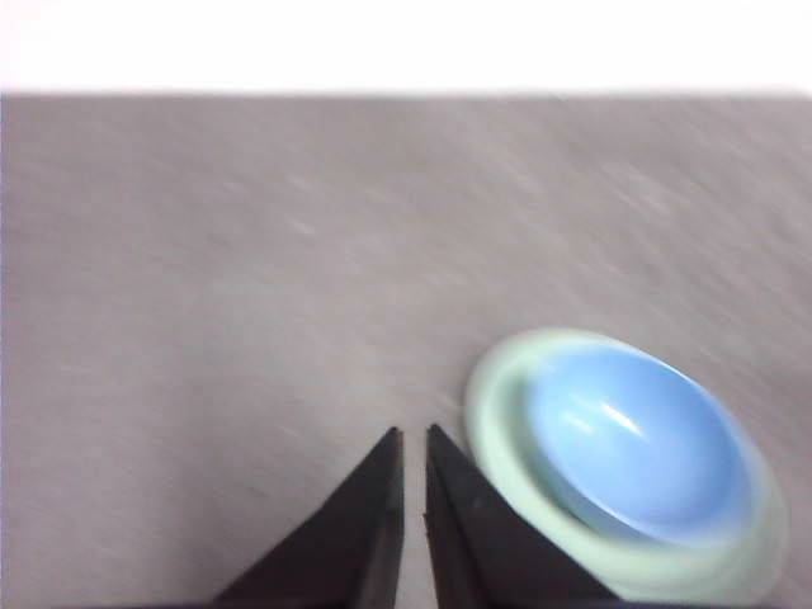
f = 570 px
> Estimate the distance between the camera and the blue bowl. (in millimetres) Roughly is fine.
approximately 412 mm
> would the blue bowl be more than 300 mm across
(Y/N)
N
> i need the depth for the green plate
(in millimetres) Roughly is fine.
approximately 368 mm
